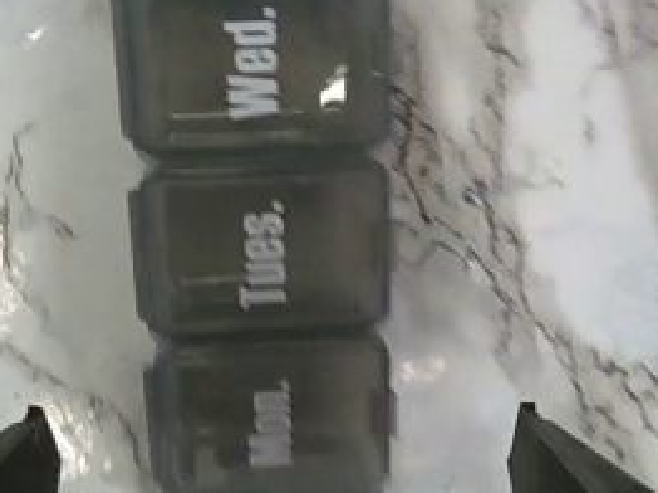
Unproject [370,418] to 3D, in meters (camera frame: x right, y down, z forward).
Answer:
(0.007, 0.028, 0.161)

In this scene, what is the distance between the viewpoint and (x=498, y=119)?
17.3 centimetres

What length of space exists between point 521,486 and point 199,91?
0.074 m

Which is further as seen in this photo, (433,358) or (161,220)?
(433,358)

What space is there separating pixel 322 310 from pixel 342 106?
3.2 centimetres

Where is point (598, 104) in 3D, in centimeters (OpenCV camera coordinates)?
(4.7, -2.5, 17.4)

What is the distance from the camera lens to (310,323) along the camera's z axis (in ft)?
0.509

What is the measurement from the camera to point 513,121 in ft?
0.569

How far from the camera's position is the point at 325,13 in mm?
143

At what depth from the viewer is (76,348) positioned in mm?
176

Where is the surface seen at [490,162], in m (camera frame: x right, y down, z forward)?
(0.028, -0.015, 0.175)

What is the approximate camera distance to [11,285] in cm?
17.2

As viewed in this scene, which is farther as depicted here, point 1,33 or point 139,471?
point 139,471

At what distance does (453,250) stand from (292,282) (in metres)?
0.038

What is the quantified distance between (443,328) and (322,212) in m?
0.044

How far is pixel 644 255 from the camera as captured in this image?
18.3cm

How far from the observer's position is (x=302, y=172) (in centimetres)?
14.8

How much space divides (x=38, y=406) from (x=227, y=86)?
0.073 meters

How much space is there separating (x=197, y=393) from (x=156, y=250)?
0.080 ft

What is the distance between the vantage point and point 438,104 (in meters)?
0.171
